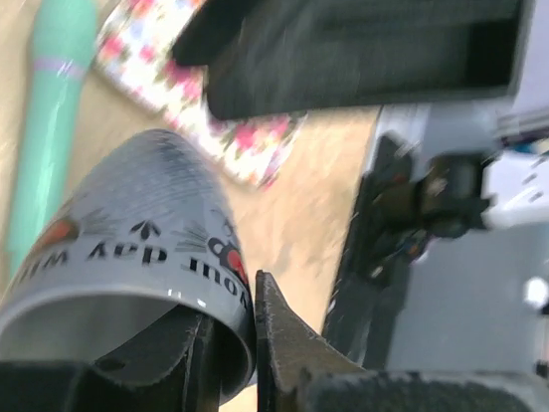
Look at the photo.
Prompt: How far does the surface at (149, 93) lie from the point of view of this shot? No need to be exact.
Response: roughly 38 centimeters

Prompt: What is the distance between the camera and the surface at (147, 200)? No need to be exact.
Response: roughly 12 centimeters

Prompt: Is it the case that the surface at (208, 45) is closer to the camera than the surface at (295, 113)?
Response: nope

